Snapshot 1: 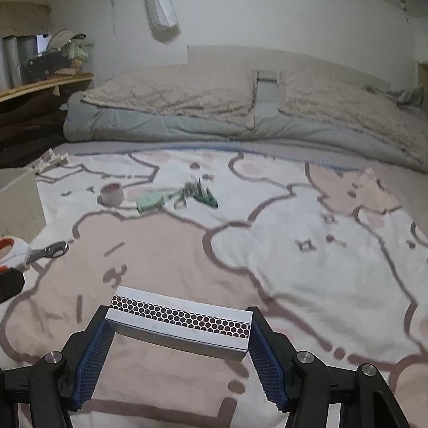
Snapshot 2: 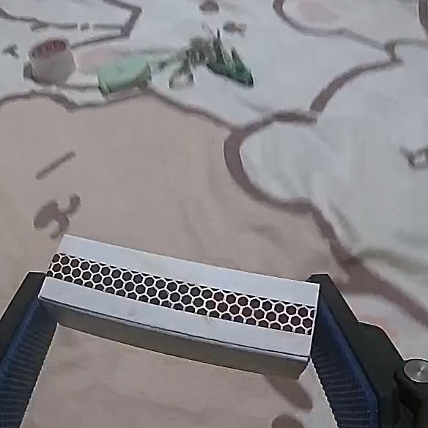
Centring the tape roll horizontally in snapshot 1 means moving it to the right.
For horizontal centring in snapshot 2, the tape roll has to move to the right.
